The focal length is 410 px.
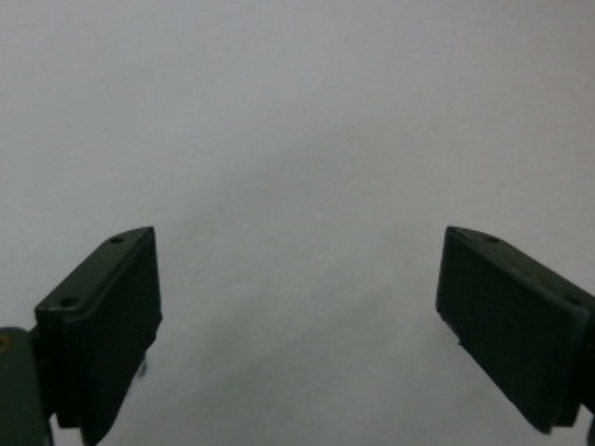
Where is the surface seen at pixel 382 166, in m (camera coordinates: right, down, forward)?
(0.031, -0.021, 0.154)

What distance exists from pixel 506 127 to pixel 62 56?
20.6 cm

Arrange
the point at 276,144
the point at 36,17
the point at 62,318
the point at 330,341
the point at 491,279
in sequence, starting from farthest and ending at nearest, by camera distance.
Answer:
the point at 36,17
the point at 276,144
the point at 330,341
the point at 491,279
the point at 62,318

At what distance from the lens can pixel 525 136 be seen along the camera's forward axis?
0.518ft

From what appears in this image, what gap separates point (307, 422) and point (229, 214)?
0.073m

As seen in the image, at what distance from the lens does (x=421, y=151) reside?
0.513 ft

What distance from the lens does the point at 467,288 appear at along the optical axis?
9.2cm

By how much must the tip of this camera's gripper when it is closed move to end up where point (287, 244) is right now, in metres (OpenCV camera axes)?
(-0.005, 0.000, 0.025)

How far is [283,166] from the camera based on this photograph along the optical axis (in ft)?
0.509

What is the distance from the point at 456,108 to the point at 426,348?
0.319 feet

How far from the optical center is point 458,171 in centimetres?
15.1

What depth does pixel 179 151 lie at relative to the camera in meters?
0.161

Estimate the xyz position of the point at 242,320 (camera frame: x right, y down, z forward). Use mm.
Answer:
(-18, 31, 127)

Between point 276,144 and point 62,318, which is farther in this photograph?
point 276,144

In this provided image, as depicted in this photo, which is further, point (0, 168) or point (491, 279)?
point (0, 168)

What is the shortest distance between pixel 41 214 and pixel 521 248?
174 millimetres

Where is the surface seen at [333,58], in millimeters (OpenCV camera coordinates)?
(16, -74, 182)

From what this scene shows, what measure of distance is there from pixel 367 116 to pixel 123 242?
0.374 ft

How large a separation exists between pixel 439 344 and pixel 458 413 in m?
0.019

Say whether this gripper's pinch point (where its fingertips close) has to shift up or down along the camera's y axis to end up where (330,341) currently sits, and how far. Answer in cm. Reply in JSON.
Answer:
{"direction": "down", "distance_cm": 2.8}

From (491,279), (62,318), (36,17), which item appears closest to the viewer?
(62,318)

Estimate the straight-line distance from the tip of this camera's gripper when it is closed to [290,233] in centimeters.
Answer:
2.8

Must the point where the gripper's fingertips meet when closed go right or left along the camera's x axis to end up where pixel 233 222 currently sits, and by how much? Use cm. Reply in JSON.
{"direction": "left", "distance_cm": 2.4}

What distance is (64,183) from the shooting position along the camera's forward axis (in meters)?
0.157

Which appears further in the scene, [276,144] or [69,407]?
[276,144]

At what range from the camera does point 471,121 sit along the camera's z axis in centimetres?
16.2

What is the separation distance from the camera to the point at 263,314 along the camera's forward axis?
0.420 feet
